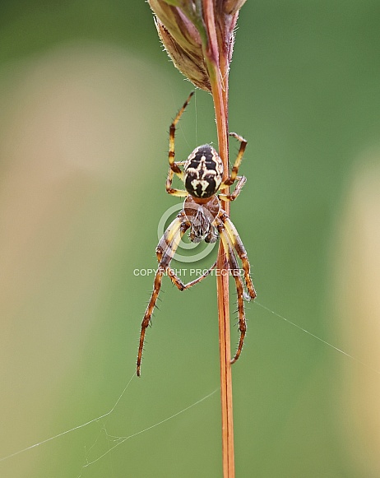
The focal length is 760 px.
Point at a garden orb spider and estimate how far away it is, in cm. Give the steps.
Position in the image: (201, 222)
Endpoints: (191, 94), (233, 360)
Span in pixels = √((233 − 191)² + (360 − 94)²) = 269 px
Real span ≈ 1.9 cm
Distance from the camera = focal length × real span ÷ span in pixels = 760 × 1.9 ÷ 269 = 5.4 cm
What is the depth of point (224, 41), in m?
0.038
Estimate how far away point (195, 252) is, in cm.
6.3
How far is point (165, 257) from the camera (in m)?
0.058
